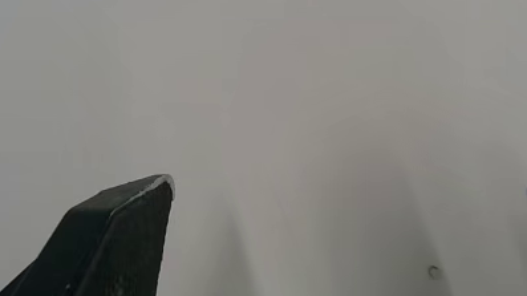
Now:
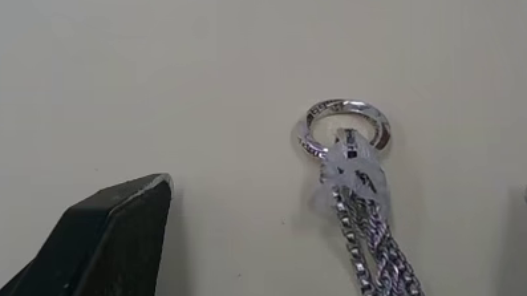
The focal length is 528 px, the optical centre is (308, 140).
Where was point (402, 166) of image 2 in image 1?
out of view
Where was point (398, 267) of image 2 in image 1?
out of view
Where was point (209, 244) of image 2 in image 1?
out of view
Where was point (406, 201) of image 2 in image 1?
out of view
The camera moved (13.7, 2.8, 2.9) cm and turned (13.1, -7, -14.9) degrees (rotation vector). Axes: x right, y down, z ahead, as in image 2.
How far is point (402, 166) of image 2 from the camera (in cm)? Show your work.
In image 1: out of view, so can't triangulate
Estimated depth: about 11.3 cm
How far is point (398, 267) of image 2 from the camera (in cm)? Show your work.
In image 1: out of view, so can't triangulate
Estimated depth: about 9.7 cm
